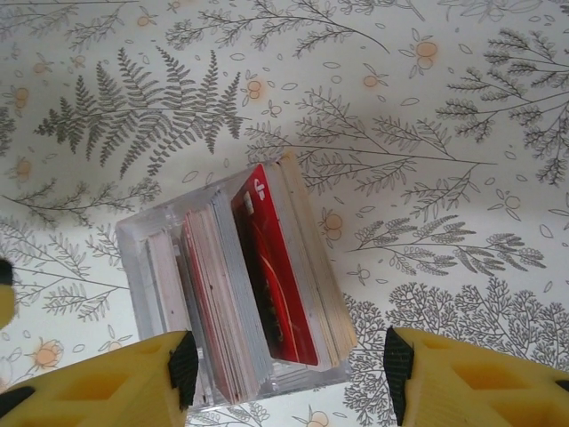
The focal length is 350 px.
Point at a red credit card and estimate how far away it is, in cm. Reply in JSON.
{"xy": [295, 344], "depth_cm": 14.6}
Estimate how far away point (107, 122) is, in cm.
25.0
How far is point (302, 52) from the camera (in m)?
0.24
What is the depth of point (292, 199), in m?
0.15
